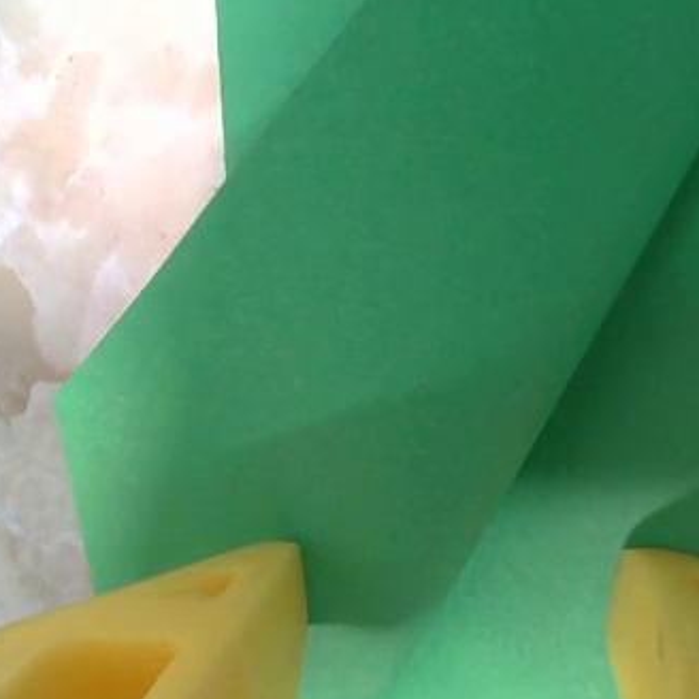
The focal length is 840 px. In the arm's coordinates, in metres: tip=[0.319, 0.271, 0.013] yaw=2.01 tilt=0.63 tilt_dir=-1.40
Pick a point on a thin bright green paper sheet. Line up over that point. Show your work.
Thin bright green paper sheet: pixel (333, 378)
Spot straight below the gripper: (471, 581)
Gap right in the image ~ -0.011 m
Gap up in the image ~ 0.025 m
Image right, in the arm's axes = (cos(yaw), sin(yaw)) = (cos(2.01), sin(2.01)) = (-0.425, 0.905)
Image up, in the arm's axes = (-sin(yaw), cos(yaw)) = (-0.905, -0.425)
Move = gap right * image right + gap up * image up = -0.011 * (-0.425, 0.905) + 0.025 * (-0.905, -0.425) = (-0.018, -0.021) m
Target = tip + move = (0.319, 0.271) + (-0.018, -0.021) = (0.301, 0.250) m
Length of the move = sqrt((-0.018)**2 + (-0.021)**2) = 0.028 m
Already lined up (within 0.02 m)? 0.028 >= 0.02, so no
